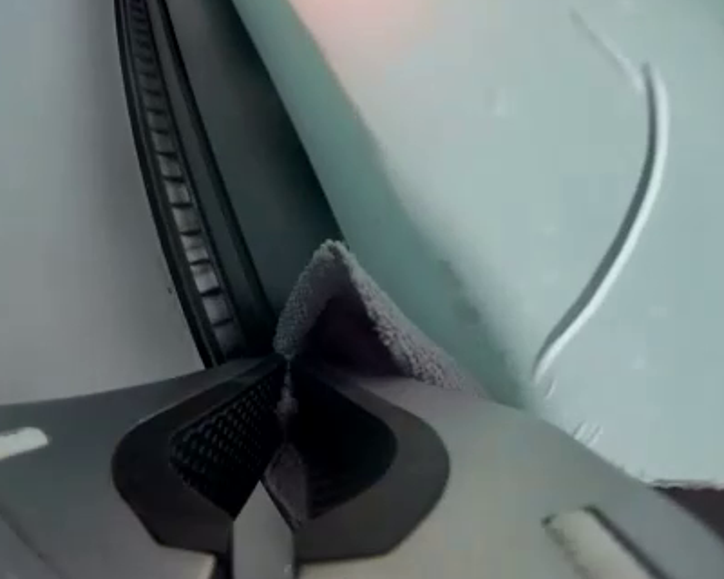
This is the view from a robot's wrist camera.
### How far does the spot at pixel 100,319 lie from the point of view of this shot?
Around 158 millimeters

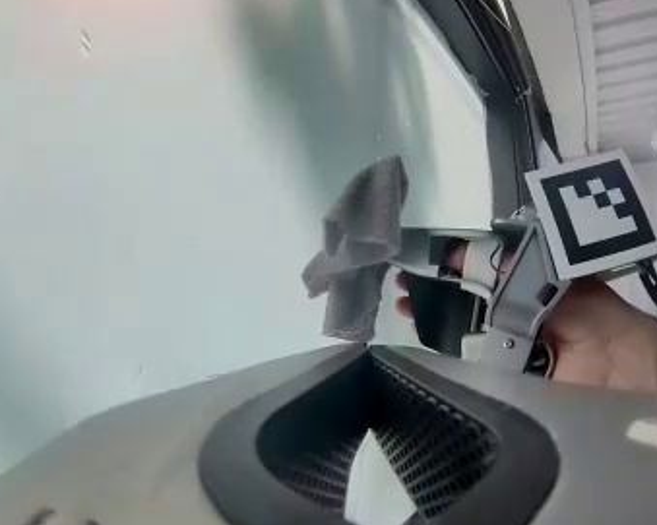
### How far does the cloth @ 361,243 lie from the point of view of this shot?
Around 176 millimeters

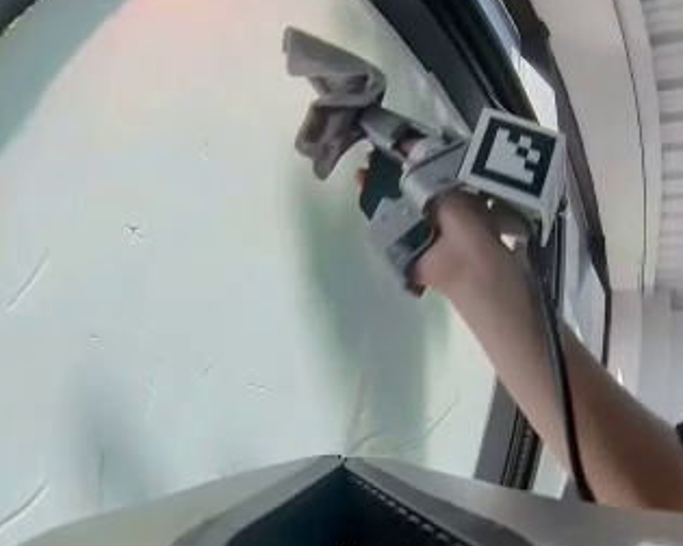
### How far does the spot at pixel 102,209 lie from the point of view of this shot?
Around 179 millimeters

